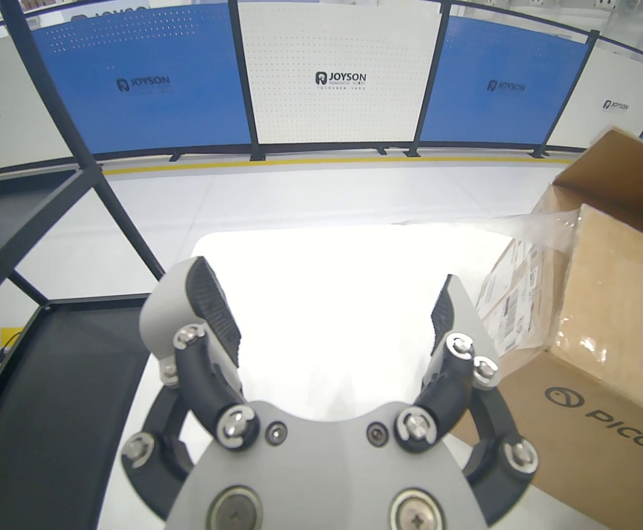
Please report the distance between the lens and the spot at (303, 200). 174 centimeters
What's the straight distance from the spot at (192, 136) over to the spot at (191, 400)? 249 centimeters
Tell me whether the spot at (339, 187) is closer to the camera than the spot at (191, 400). no
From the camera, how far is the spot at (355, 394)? 25 centimeters
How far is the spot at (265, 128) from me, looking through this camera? 203 centimeters
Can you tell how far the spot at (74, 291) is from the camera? 110 centimeters
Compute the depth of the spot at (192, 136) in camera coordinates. 198 centimeters
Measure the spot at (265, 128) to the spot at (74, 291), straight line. 175 centimeters
